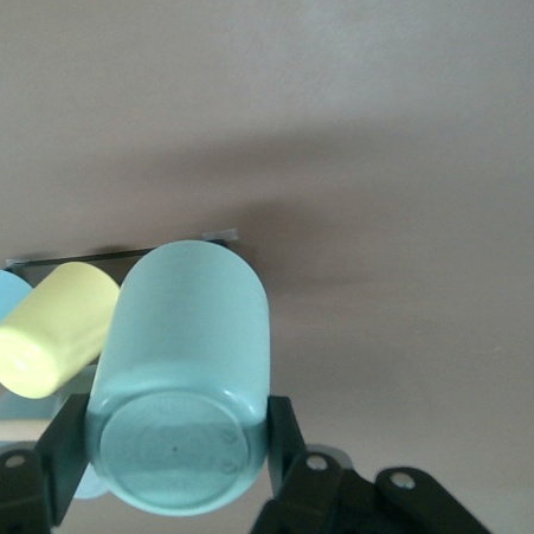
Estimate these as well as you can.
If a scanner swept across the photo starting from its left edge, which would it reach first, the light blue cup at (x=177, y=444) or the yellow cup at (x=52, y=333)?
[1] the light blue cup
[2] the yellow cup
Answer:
2
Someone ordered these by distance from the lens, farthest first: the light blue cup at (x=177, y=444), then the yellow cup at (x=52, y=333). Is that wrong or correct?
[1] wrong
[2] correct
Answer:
1
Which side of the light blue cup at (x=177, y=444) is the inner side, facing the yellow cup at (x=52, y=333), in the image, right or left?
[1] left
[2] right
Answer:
1
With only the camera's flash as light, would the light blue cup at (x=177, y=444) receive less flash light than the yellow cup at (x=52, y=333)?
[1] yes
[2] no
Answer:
2
